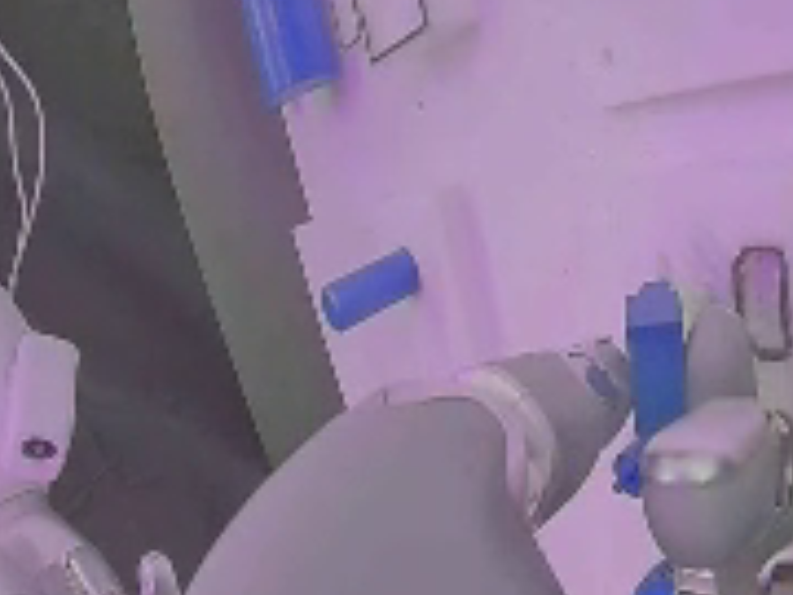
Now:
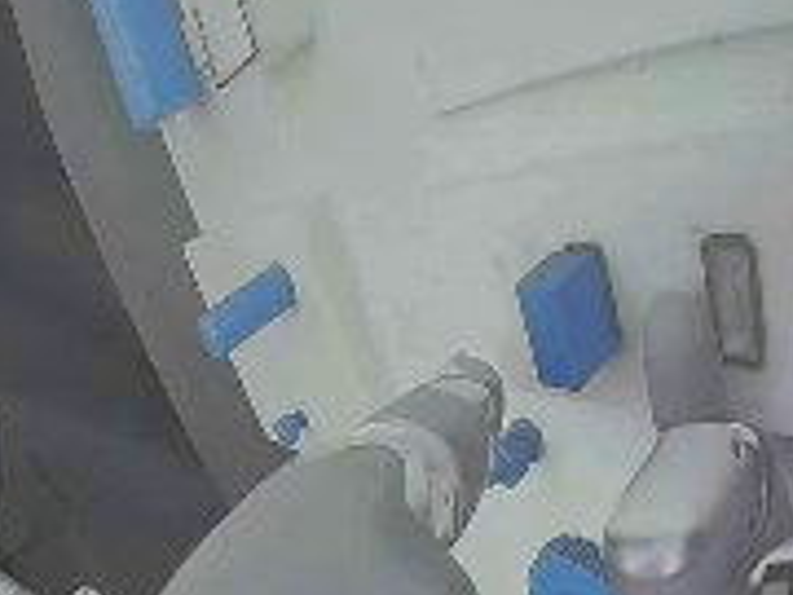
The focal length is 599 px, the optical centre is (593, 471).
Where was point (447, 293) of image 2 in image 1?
[595, 293]
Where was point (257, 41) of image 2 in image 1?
[428, 15]
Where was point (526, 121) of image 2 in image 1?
[714, 123]
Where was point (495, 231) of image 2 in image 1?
[666, 230]
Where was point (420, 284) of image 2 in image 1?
[565, 282]
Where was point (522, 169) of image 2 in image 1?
[706, 169]
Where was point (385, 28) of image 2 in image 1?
[570, 16]
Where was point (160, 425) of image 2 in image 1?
[223, 423]
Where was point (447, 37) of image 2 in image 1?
[643, 29]
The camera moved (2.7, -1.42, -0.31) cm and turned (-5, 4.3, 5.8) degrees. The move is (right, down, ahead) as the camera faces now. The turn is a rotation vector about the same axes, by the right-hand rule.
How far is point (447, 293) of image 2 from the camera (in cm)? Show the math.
Match in image 1: (595, 293)
Lens distortion: too large to triangulate
Depth by eye ≈ 17.7 cm
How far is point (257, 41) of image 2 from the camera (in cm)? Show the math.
Match in image 1: (428, 15)
Lens distortion: too large to triangulate
Depth by eye ≈ 14.3 cm
